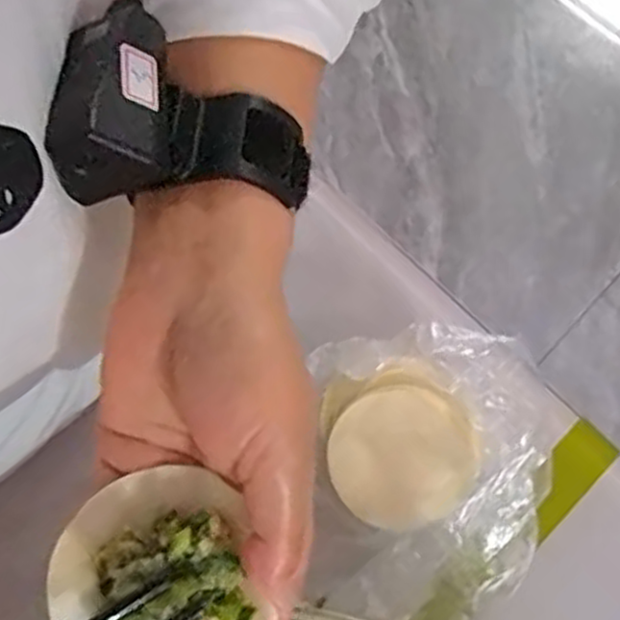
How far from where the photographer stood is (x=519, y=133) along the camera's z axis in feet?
4.22

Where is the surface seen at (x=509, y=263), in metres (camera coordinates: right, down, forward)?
(0.335, -0.078, 1.244)

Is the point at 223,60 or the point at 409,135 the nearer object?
the point at 223,60

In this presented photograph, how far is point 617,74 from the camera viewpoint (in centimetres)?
131.3

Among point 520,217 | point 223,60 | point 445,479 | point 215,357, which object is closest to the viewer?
point 215,357

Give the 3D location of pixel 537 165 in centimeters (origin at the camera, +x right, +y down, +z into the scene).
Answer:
(39.1, -24.7, 126.1)

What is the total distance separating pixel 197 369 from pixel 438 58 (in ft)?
4.04

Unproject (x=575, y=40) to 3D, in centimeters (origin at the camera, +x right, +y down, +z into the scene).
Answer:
(49.5, -50.2, 135.5)

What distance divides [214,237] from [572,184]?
1.10 m

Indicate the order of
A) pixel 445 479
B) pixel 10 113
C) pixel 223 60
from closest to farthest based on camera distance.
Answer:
pixel 10 113 → pixel 223 60 → pixel 445 479

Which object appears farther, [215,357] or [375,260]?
[375,260]

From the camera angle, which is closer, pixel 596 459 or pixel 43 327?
pixel 43 327

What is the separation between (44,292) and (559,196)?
109.1 cm

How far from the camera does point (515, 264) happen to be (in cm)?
124.0

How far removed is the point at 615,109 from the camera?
1289mm

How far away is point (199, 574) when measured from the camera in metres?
0.26

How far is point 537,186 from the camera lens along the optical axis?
1245mm

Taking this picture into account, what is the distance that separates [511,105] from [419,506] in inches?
41.79

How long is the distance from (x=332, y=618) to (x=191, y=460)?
110 millimetres

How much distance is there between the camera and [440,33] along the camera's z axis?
53.79 inches

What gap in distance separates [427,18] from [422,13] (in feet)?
0.04

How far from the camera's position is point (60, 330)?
314mm

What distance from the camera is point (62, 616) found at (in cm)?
25.8
